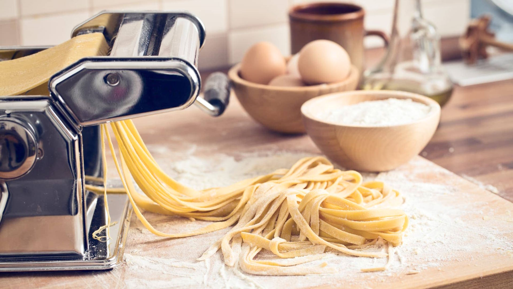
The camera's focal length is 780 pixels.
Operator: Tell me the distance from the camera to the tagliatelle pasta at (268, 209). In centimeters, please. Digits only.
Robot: 67.1
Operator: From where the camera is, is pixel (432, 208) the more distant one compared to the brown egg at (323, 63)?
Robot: No.
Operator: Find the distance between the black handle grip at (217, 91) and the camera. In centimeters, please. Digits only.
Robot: 81.0
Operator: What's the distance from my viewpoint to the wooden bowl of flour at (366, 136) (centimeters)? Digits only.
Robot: 71.8
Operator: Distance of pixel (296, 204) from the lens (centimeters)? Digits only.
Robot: 65.4
